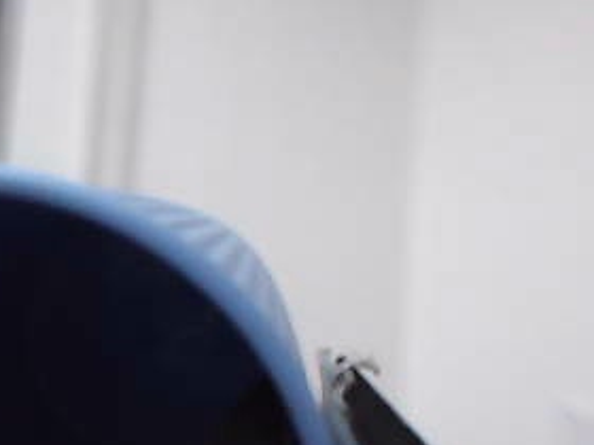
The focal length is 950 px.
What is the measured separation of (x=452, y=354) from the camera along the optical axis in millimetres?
1591

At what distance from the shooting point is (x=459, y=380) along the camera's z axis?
1.57 m

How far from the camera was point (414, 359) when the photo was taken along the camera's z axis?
168.0 cm

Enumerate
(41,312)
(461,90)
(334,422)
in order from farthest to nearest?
(461,90), (41,312), (334,422)

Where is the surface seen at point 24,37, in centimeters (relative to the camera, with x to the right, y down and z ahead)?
(-42.4, -29.0, 149.7)

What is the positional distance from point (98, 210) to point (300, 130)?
1586 millimetres

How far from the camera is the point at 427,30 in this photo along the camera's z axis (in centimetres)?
174.6

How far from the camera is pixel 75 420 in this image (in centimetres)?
20.1

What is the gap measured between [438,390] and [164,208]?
60.85 inches

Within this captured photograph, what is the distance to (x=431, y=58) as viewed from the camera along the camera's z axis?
172.1cm

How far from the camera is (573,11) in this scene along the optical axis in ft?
4.61

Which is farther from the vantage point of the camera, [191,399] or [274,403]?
[191,399]

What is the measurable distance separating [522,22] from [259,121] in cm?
46.9

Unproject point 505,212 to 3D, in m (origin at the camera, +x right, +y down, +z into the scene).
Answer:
(0.329, -0.015, 1.498)

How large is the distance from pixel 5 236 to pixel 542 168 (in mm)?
1340

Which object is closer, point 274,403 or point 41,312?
point 274,403

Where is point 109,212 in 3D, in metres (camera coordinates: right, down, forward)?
(-0.019, -0.001, 0.096)

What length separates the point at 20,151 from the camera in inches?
58.54

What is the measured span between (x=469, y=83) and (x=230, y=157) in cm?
42.7

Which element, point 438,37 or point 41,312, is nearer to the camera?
point 41,312

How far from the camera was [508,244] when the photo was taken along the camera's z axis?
148.7 centimetres

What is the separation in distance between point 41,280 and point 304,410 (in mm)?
105

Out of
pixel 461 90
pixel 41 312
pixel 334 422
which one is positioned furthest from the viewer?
pixel 461 90
